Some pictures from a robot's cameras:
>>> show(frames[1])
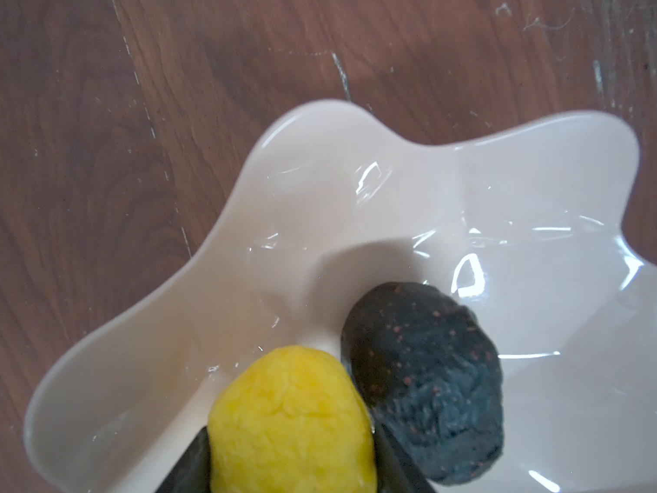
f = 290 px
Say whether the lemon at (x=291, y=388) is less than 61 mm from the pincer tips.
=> Yes.
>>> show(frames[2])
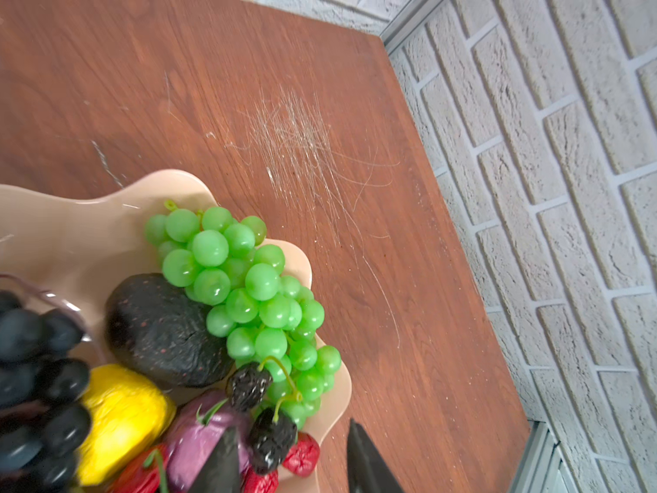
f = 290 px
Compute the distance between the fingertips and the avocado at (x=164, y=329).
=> 103 mm away.
